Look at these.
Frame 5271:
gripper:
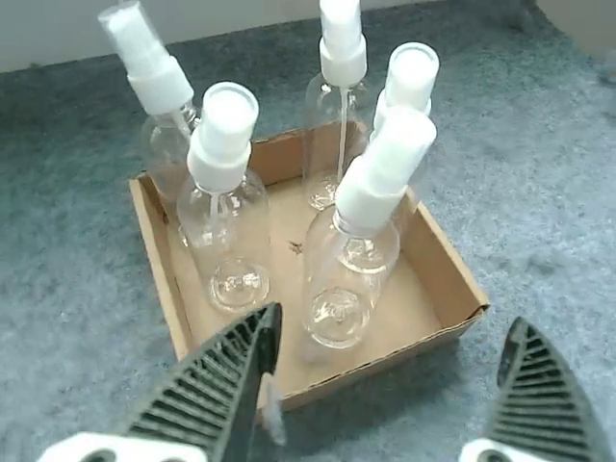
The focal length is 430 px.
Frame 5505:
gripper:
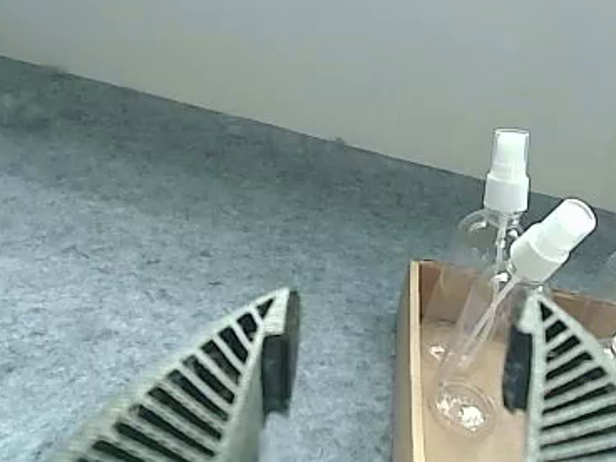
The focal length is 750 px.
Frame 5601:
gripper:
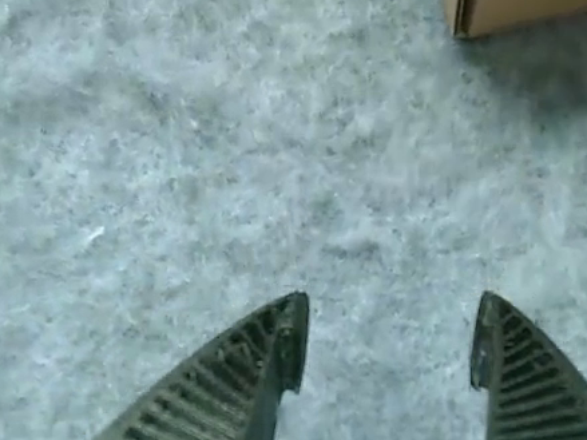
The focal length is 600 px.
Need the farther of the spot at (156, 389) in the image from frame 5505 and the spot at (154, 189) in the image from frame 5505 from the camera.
The spot at (154, 189) in the image from frame 5505 is further.
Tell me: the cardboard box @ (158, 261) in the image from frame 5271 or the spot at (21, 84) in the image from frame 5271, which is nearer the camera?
The cardboard box @ (158, 261) in the image from frame 5271 is the nearer one.
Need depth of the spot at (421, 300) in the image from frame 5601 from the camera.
Looks like 0.138 m.
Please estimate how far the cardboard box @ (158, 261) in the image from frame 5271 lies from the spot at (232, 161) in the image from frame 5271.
It comes to 0.093 m.
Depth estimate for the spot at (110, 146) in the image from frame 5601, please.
It's roughly 0.159 m from the lens.
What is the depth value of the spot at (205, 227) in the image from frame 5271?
That's 0.188 m.
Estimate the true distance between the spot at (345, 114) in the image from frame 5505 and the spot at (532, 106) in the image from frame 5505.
Around 0.154 m, point to point.
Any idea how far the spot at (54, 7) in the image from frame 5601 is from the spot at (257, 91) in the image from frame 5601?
I get 0.062 m.
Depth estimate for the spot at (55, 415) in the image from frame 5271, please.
Depth: 0.219 m.
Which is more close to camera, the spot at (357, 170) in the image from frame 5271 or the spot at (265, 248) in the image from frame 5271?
The spot at (357, 170) in the image from frame 5271 is closest.
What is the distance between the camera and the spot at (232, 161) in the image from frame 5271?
It's about 0.159 m away.
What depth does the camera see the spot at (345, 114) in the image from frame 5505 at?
It's roughly 0.626 m from the lens.
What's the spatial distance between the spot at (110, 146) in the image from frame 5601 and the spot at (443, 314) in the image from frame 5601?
Looks like 0.093 m.
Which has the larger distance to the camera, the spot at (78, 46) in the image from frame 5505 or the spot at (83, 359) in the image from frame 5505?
The spot at (78, 46) in the image from frame 5505.
